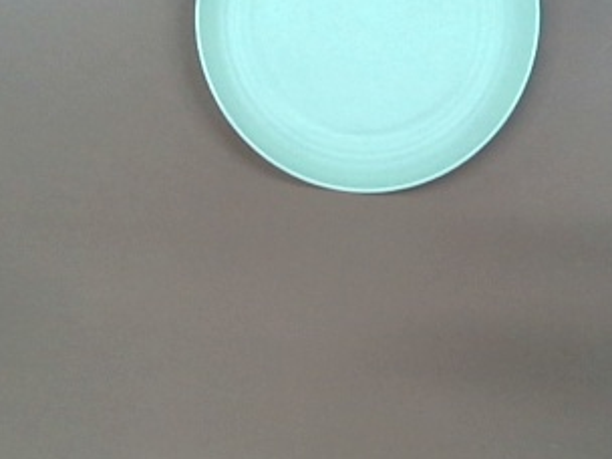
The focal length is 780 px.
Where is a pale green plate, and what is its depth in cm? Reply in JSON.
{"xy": [367, 3], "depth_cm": 52.5}
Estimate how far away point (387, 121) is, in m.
0.542
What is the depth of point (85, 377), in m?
0.585
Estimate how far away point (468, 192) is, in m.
0.559
